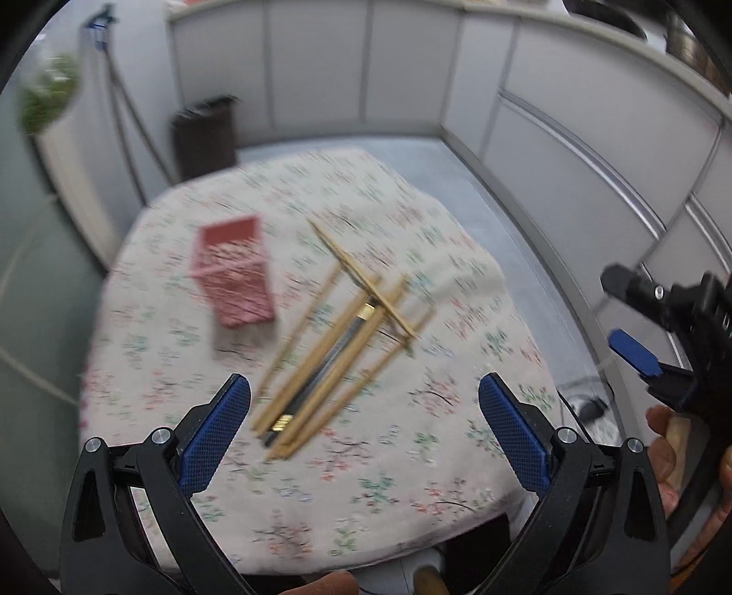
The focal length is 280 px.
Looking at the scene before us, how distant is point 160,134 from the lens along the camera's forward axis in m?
0.70

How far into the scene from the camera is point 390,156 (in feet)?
3.60

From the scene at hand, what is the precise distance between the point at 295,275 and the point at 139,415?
0.27 meters

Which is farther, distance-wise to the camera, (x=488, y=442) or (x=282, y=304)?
(x=282, y=304)

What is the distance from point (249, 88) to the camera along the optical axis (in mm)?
850

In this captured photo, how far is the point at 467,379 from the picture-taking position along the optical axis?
0.28 meters

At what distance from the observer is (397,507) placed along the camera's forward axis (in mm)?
205

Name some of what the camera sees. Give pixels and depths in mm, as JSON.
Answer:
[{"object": "dark waste bin", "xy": [206, 133], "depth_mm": 766}, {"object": "flowered tablecloth", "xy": [393, 462], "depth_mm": 232}, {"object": "pink perforated holder", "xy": [233, 274], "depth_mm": 215}]

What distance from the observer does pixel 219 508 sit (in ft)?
0.61

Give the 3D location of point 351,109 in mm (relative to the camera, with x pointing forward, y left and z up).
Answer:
(1059, 67, 851)

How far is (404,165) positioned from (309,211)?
2.616ft

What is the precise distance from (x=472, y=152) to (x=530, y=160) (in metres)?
0.36

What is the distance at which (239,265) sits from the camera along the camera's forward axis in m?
0.21

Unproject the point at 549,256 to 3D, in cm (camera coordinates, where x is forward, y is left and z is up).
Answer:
(75.7, -58.3, 13.6)

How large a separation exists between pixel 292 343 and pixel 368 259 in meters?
0.15

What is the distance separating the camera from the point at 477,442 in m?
0.24

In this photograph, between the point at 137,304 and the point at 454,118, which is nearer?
the point at 137,304

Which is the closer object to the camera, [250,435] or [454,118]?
[250,435]
